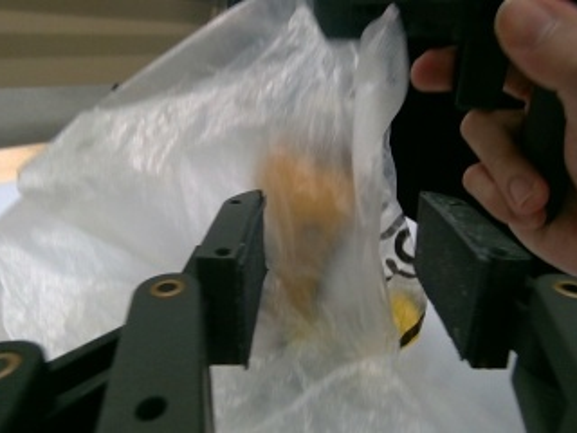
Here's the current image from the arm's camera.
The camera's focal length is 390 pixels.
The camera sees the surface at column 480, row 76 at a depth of 162 millimetres.
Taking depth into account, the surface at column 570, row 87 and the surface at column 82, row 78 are 1591 millimetres apart.
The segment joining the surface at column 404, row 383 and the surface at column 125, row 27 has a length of 1546 millimetres.
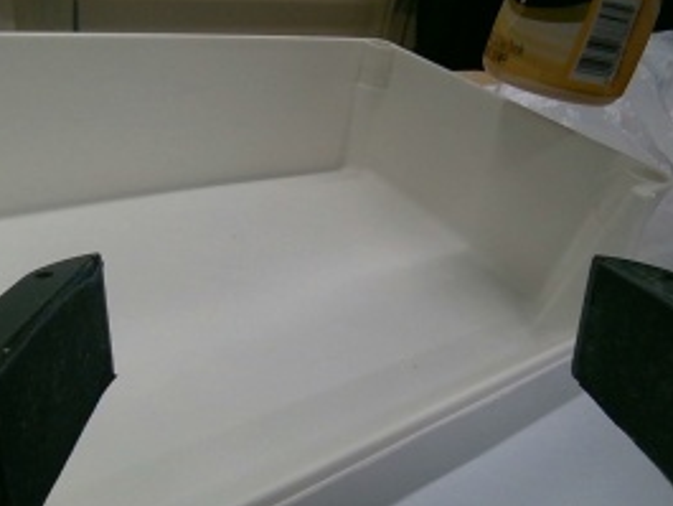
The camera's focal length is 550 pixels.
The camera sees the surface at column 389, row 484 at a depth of 173 millimetres.
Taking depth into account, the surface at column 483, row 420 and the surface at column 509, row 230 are 127 millimetres apart.
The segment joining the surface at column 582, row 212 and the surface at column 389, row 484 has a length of 160 millimetres.
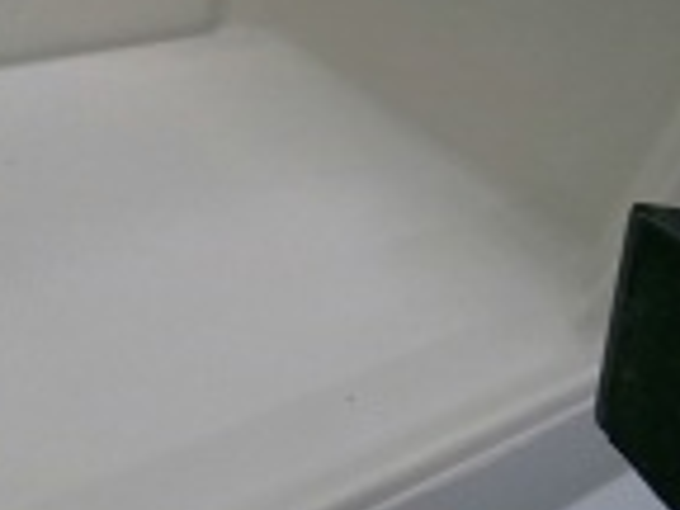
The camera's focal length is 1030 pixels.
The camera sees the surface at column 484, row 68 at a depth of 303 millimetres.
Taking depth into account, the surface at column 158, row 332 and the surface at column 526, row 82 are 127 millimetres apart.
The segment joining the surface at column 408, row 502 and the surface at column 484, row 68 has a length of 154 millimetres.
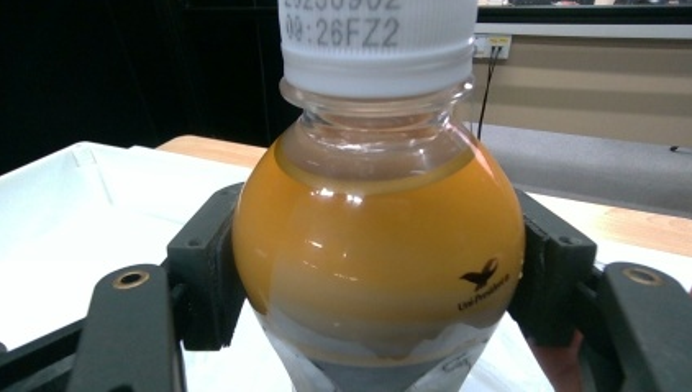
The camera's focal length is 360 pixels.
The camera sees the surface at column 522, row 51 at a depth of 1272 millimetres.
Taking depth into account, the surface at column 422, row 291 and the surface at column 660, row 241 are 446 millimetres apart.
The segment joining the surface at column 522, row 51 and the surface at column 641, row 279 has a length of 1438 millimetres.
